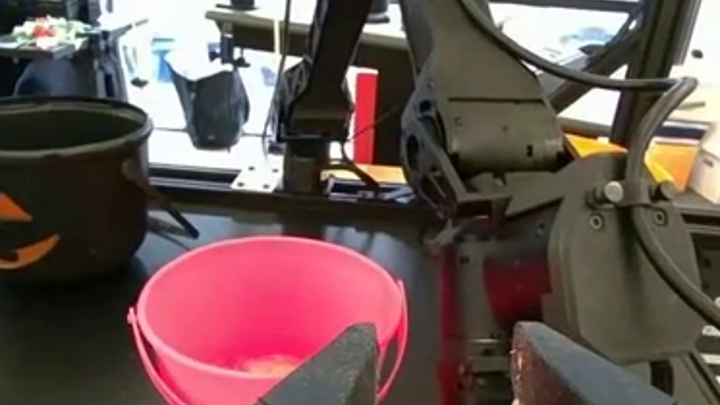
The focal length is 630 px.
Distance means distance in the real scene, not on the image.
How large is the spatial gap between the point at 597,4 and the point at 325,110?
10.232ft

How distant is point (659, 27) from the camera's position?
63.7 cm

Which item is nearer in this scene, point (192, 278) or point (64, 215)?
point (192, 278)

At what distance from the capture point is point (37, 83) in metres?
2.220

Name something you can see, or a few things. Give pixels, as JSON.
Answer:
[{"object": "pink bucket", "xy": [261, 340]}]

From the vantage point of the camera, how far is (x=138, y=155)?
54.4cm

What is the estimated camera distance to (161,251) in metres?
0.629

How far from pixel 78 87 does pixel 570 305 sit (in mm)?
2316

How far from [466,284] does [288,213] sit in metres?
0.464

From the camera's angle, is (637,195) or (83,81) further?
(83,81)

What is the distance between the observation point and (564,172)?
24.0 cm

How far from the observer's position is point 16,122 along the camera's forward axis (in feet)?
1.978

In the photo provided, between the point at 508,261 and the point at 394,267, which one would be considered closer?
the point at 508,261

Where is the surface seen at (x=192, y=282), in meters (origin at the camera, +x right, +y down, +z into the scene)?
(-0.100, 0.048, 0.370)

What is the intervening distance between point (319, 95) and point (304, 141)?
8.7cm

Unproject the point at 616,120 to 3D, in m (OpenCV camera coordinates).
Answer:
(0.282, -0.089, 0.689)

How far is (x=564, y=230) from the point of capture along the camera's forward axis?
0.714 ft

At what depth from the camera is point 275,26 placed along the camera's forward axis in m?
1.125
